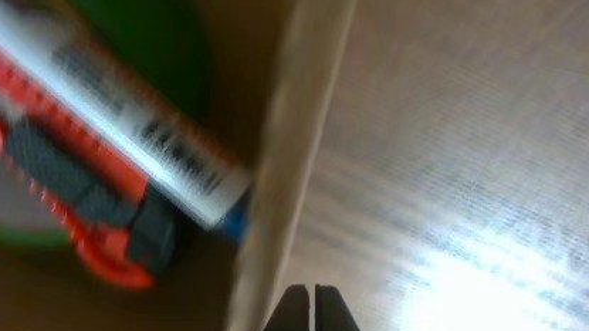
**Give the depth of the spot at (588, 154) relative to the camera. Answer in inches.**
6.0

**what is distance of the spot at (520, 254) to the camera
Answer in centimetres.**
17.6

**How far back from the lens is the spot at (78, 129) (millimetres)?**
110

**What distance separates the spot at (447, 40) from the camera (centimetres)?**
14.4

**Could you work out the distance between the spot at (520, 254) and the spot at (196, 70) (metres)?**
0.138

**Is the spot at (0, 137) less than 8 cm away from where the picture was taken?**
no

